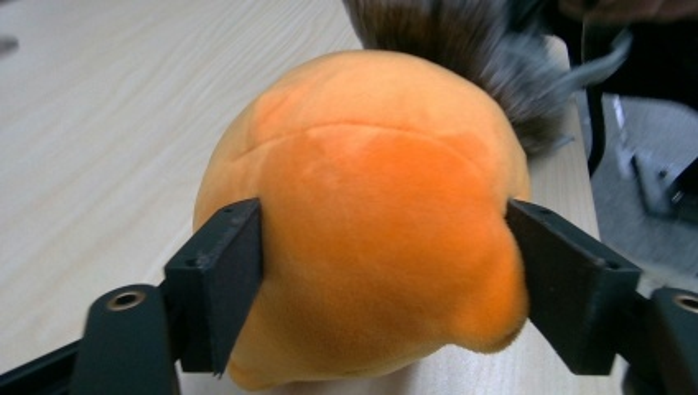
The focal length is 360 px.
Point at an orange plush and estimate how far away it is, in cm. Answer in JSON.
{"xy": [371, 150], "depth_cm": 8.0}
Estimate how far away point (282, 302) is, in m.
0.087
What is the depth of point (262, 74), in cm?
31.5
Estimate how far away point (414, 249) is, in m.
0.075
